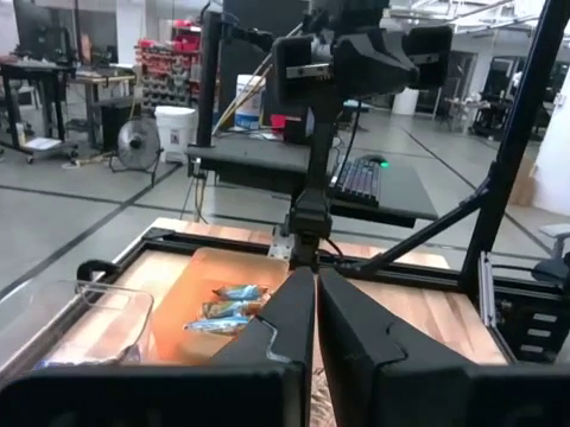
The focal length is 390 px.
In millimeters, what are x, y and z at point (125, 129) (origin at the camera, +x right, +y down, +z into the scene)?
(-1623, -849, 3874)

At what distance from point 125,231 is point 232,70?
1542mm

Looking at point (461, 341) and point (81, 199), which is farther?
point (81, 199)

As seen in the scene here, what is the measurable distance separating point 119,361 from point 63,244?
224.5 centimetres

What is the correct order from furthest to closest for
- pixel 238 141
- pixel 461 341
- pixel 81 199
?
1. pixel 81 199
2. pixel 238 141
3. pixel 461 341

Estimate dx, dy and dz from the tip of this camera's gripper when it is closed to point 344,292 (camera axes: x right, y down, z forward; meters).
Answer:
(0.005, -0.002, -0.022)

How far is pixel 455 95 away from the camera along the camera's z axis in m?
4.694

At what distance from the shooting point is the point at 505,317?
83.1 cm

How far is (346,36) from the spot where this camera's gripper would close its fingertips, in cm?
30.2

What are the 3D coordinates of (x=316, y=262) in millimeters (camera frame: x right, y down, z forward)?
(71, 113, 884)

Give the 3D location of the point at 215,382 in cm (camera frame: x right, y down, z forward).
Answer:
(-0.6, 1.5, 3.4)

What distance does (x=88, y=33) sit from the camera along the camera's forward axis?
4.395 metres

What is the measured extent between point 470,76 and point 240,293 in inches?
188.11

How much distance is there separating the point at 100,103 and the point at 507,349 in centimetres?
446.5

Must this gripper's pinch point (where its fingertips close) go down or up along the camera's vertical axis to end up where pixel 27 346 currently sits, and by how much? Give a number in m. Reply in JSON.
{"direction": "down", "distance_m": 0.163}

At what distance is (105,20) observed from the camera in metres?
4.351

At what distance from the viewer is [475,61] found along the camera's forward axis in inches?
176.00

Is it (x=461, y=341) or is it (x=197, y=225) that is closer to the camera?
(x=461, y=341)

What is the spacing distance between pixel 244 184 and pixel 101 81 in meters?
3.679

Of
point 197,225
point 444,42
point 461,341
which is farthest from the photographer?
point 197,225

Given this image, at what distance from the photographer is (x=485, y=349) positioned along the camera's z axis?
67.5cm

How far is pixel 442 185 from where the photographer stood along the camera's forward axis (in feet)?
11.541

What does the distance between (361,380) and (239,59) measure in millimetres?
1656

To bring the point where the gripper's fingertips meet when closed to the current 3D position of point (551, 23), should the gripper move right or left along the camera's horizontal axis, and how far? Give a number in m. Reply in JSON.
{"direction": "right", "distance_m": 0.415}

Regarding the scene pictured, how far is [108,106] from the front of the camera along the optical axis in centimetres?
418.1

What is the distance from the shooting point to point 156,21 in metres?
4.410

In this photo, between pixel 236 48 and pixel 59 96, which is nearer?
pixel 236 48
